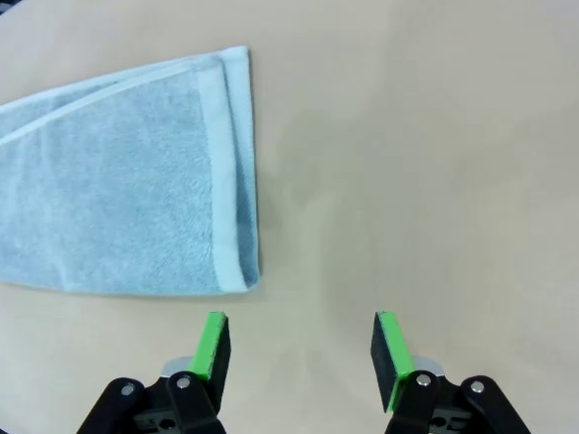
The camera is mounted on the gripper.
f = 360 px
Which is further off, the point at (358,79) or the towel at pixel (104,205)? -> towel at pixel (104,205)
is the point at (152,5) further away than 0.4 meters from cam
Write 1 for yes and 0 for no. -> 0
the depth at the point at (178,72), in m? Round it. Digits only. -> 0.23
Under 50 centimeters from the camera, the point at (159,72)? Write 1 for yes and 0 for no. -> 1
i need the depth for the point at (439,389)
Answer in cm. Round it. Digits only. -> 10
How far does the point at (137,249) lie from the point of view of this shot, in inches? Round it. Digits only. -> 10
